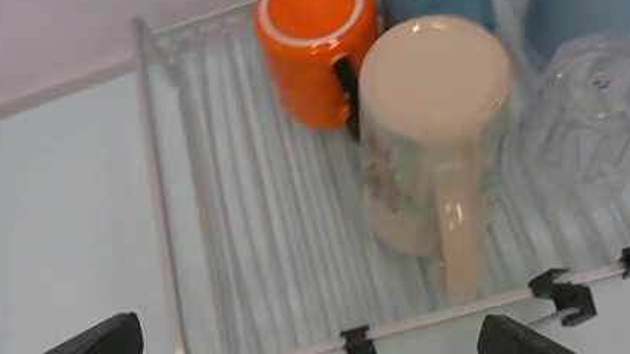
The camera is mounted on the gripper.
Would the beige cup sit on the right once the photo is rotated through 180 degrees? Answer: no
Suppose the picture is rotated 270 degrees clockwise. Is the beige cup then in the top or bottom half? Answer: top
